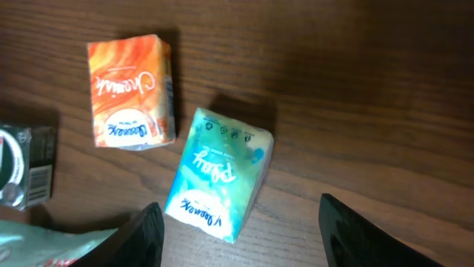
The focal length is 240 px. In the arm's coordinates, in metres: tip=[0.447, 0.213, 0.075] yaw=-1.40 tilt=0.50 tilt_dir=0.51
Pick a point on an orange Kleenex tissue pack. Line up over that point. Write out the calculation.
Orange Kleenex tissue pack: pixel (129, 61)
Spot straight below the gripper: (249, 194)
Gap right in the image ≈ -0.079 m
Gap up in the image ≈ 0.083 m
Image right, in the arm's axes = (cos(yaw), sin(yaw)) = (cos(-1.40), sin(-1.40)) = (0.170, -0.985)
Image up, in the arm's axes = (-sin(yaw), cos(yaw)) = (0.985, 0.170)
Move = gap right · image right + gap up · image up = -0.079 · (0.170, -0.985) + 0.083 · (0.985, 0.170) = (0.068, 0.092) m
Goal = tip + move = (0.447, 0.213) + (0.068, 0.092) = (0.515, 0.305) m
Length of the move = √(0.068² + 0.092²) = 0.114 m
Lined up before moving (within 0.02 m)? 0.114 ≥ 0.02, so no
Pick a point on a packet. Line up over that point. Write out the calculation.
Packet: pixel (223, 167)
Spot straight below the gripper: (249, 194)
Gap right in the image ≈ -0.016 m
Gap up in the image ≈ 0.016 m
Image right, in the arm's axes = (cos(yaw), sin(yaw)) = (cos(-1.40), sin(-1.40)) = (0.170, -0.985)
Image up, in the arm's axes = (-sin(yaw), cos(yaw)) = (0.985, 0.170)
Move = gap right · image right + gap up · image up = -0.016 · (0.170, -0.985) + 0.016 · (0.985, 0.170) = (0.013, 0.018) m
Goal = tip + move = (0.447, 0.213) + (0.013, 0.018) = (0.460, 0.231) m
Length of the move = √(0.013² + 0.018²) = 0.022 m
Lined up before moving (within 0.02 m)? 0.022 ≥ 0.02, so no
